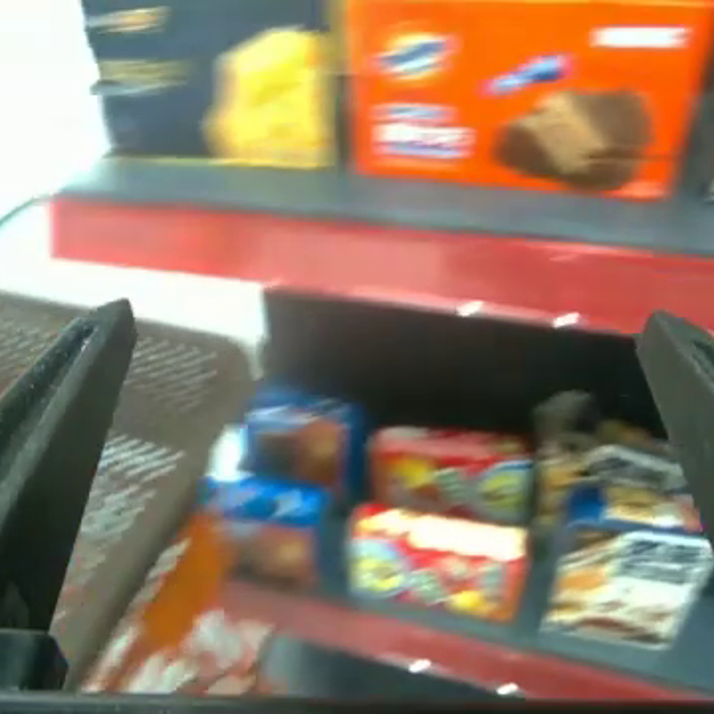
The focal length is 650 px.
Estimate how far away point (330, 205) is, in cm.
35.5
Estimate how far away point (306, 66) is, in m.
0.36
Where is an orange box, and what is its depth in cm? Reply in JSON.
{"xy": [526, 96], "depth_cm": 34.3}
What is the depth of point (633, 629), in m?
0.45
